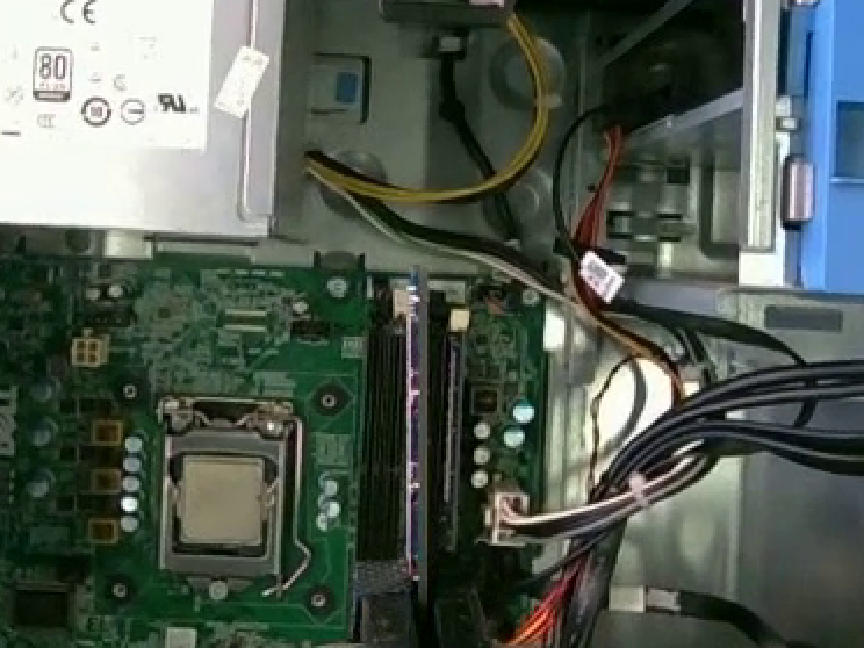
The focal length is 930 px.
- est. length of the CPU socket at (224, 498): 65 millimeters.
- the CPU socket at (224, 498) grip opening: 44 millimeters.
